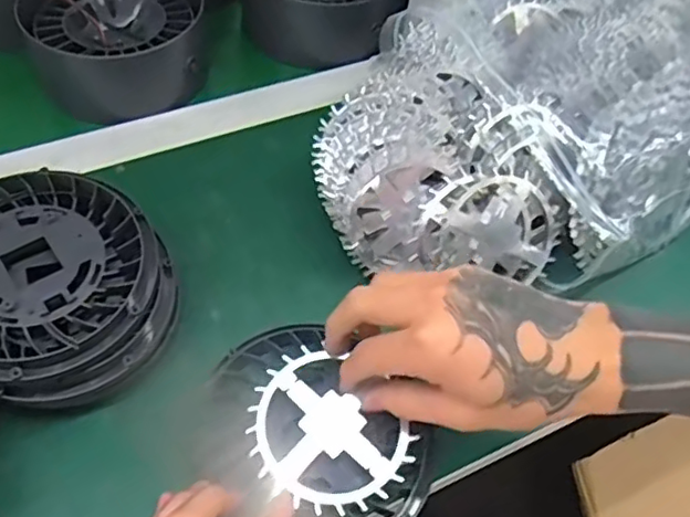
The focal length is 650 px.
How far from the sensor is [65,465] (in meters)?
0.34

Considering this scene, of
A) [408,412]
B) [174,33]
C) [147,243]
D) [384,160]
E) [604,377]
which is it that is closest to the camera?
[604,377]

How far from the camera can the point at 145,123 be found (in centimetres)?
50.1

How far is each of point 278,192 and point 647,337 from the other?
255 millimetres

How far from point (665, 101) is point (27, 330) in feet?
1.42

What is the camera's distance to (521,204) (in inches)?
16.70

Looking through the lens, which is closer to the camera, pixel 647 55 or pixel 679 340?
pixel 679 340

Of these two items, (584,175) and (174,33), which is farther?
(174,33)

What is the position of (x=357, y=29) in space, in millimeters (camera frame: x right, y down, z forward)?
(11, -203, 581)

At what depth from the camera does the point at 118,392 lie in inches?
14.38

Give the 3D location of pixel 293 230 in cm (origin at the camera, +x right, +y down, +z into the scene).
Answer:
(-3.5, -1.9, 44.2)

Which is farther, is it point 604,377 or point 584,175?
point 584,175

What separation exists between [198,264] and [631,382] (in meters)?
0.26

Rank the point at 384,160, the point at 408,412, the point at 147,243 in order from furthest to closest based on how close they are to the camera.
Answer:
the point at 384,160 > the point at 147,243 > the point at 408,412

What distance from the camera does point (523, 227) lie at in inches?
16.88

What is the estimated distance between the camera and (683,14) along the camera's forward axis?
0.57 meters

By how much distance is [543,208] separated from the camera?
0.43 meters

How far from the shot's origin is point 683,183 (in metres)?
0.45

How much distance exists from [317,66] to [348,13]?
0.173ft

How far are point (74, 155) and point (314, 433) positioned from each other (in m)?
0.28

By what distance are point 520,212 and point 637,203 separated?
0.255ft

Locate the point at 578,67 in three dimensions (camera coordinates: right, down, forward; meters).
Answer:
(0.163, -0.134, 0.469)

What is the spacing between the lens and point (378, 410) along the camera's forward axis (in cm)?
34.4
